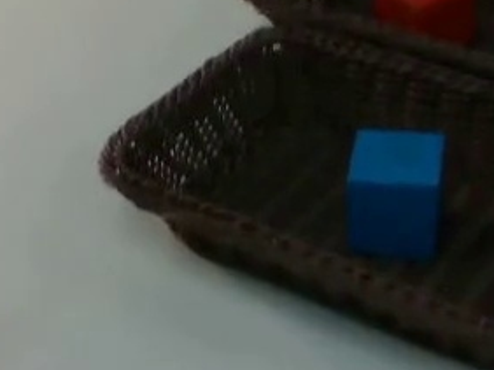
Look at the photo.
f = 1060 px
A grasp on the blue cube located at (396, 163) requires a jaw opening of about 5 centimetres.
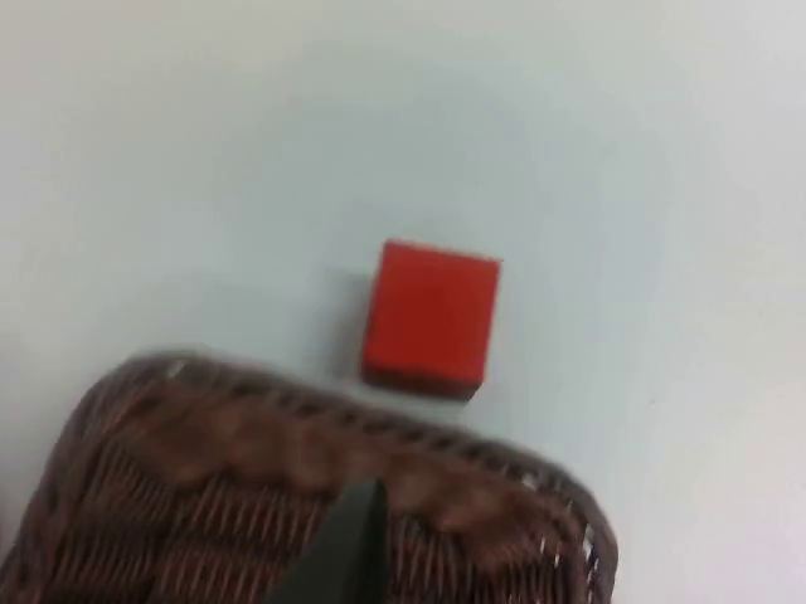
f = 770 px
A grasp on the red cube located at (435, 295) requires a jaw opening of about 4 centimetres.
